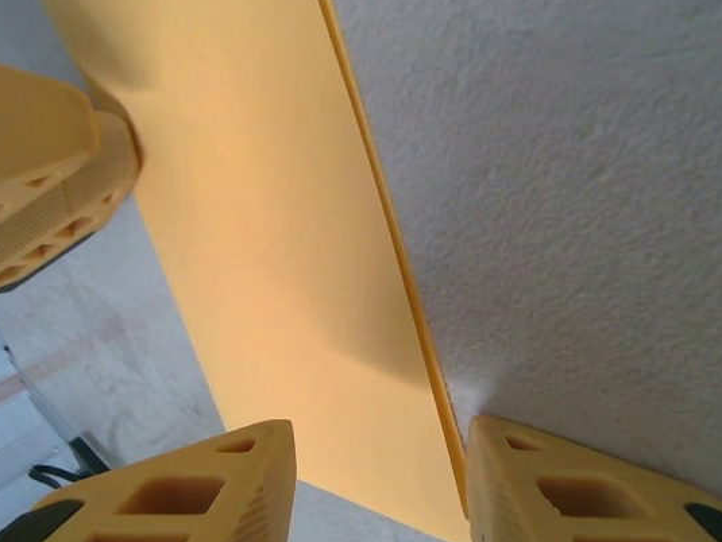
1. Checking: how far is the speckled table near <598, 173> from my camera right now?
about 6 cm
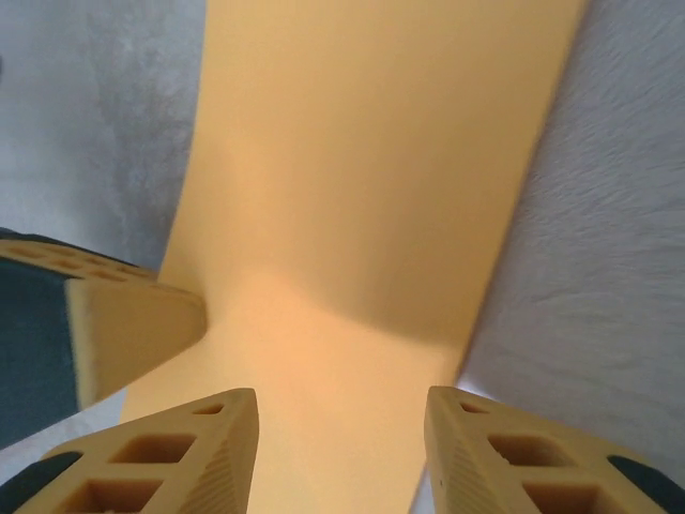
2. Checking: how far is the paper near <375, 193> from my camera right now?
about 10 cm
